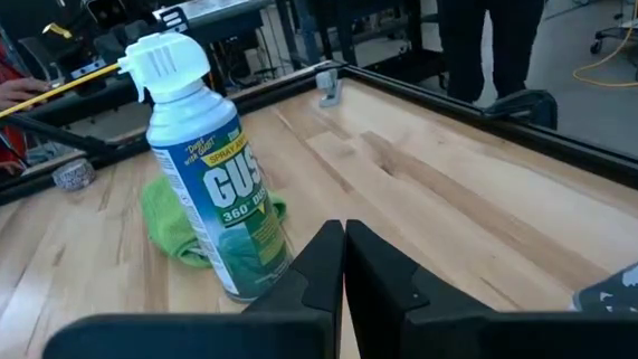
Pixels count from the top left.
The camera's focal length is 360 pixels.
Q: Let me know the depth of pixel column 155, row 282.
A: Seen from the camera, pixel column 155, row 282 lies at a depth of 36.2 cm.
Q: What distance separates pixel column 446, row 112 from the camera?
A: The depth of pixel column 446, row 112 is 52.7 cm.
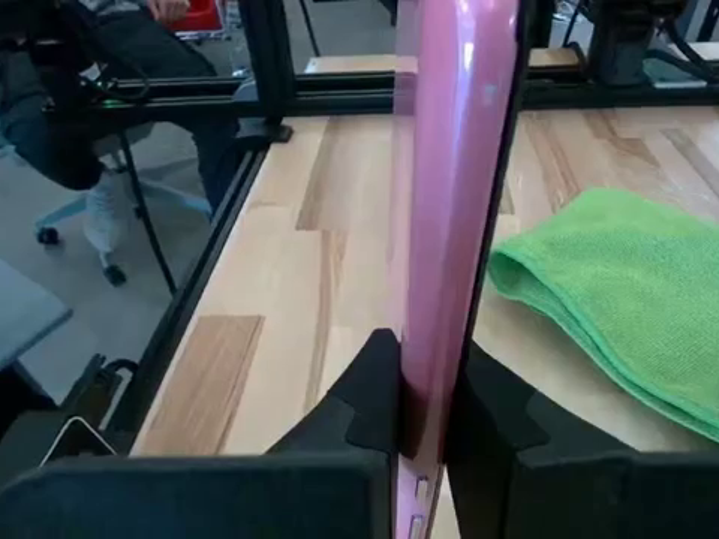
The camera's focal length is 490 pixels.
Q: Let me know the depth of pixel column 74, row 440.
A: Seen from the camera, pixel column 74, row 440 lies at a depth of 21.9 cm.
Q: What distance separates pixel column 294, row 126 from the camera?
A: The depth of pixel column 294, row 126 is 54.3 cm.
